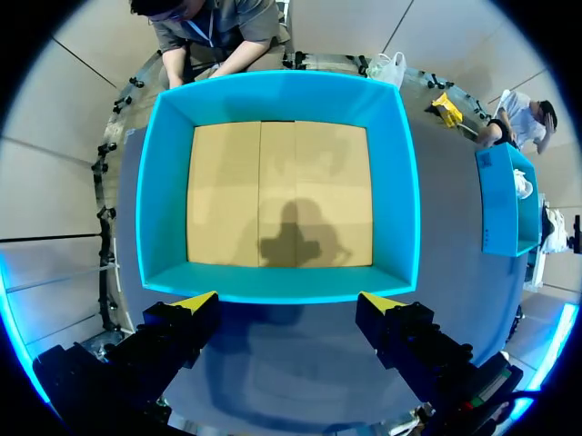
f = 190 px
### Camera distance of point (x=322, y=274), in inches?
11.5 inches

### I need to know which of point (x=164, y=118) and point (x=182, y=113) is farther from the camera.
point (x=182, y=113)

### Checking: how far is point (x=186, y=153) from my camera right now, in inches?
12.7 inches

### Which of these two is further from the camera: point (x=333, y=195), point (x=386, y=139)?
point (x=333, y=195)

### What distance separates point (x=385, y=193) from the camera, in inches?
11.4 inches

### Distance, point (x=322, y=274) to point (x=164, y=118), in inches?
14.2 inches

